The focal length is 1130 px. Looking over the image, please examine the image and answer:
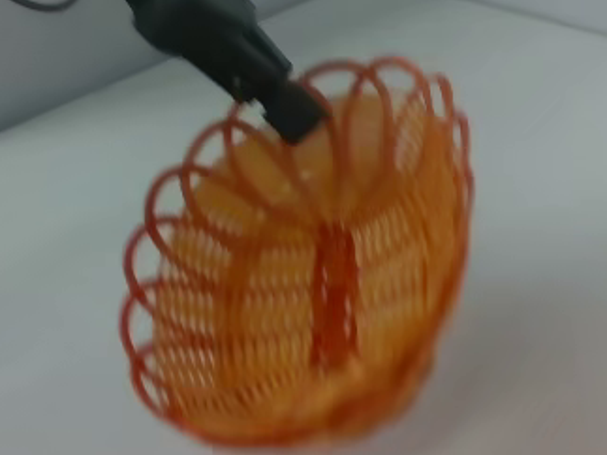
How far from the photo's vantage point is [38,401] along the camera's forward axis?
0.584 meters

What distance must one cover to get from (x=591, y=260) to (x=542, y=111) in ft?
0.555

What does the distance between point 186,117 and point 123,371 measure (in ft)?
1.040

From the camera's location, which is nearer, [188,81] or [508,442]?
[508,442]

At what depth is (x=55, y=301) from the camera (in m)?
0.669

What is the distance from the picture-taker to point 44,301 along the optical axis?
0.673m

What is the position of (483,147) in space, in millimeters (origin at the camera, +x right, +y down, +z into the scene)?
(107, -48, 683)

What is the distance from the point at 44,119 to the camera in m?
0.952

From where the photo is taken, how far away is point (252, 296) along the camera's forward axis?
47.9 cm

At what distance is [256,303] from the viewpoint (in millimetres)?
478

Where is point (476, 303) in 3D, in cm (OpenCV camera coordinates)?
(8.2, 3.6, 55.3)

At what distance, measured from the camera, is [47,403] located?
0.580m

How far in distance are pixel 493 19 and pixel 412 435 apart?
451mm

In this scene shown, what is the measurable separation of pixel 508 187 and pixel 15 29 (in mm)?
486

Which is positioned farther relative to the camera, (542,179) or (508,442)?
(542,179)

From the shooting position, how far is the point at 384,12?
3.109 ft

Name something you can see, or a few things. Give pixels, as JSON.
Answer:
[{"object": "basket", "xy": [295, 271]}]

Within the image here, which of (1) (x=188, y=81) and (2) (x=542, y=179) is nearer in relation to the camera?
(2) (x=542, y=179)
